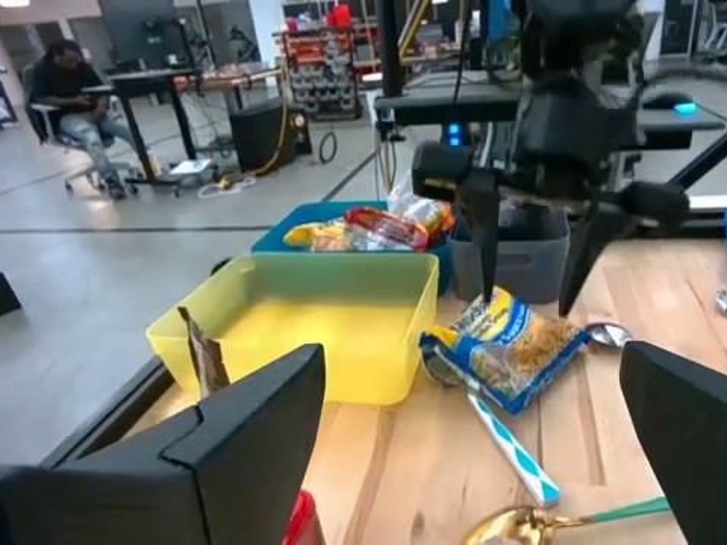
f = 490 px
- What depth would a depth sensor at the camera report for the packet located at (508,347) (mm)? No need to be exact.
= 433
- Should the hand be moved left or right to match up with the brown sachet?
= left
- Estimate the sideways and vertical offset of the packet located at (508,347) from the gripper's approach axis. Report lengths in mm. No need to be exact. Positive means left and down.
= (-58, 151)
